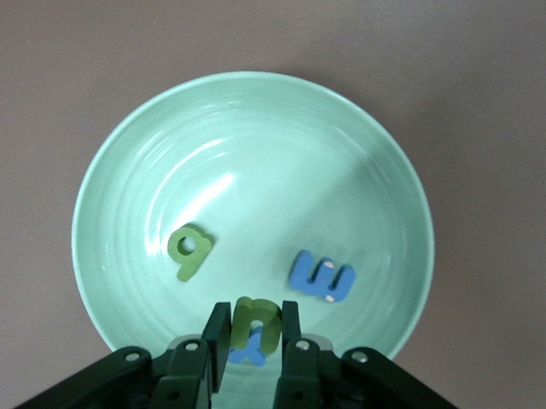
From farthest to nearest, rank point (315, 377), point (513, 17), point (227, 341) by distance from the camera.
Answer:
point (513, 17) → point (227, 341) → point (315, 377)

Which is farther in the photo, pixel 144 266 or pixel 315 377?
pixel 144 266

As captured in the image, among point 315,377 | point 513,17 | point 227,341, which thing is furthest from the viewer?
point 513,17

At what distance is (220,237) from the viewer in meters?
0.204

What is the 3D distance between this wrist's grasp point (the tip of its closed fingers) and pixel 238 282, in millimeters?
49

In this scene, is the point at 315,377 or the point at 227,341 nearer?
the point at 315,377

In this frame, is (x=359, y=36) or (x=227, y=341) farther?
(x=359, y=36)

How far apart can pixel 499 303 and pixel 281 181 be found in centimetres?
16.0

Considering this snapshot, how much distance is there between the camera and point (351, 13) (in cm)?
18.1

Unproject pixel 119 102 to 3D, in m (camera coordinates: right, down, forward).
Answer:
(-0.093, -0.063, 0.195)

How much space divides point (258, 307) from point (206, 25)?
6.12 inches

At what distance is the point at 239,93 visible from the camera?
6.83 inches

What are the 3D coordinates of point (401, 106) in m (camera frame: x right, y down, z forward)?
(0.072, -0.058, 0.189)

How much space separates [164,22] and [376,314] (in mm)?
212

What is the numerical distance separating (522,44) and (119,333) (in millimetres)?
285

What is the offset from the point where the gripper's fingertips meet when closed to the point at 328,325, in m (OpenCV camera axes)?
(0.044, 0.013, 0.047)

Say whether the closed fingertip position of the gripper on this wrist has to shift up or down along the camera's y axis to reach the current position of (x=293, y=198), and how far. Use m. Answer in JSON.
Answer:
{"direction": "up", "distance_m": 0.068}

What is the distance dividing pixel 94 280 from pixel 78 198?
0.051 meters

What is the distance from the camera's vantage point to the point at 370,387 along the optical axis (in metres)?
0.098

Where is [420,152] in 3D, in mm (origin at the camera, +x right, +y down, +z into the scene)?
(85, -32, 193)

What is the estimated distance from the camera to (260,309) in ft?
0.494

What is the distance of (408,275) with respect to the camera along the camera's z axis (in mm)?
188

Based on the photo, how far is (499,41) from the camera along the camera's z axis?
181 millimetres

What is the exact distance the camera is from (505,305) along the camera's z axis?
210mm

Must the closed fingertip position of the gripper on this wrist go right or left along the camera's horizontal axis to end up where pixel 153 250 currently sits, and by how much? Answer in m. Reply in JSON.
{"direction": "left", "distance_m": 0.066}

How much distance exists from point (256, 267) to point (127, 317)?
86mm

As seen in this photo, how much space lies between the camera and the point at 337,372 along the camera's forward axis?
0.362 feet
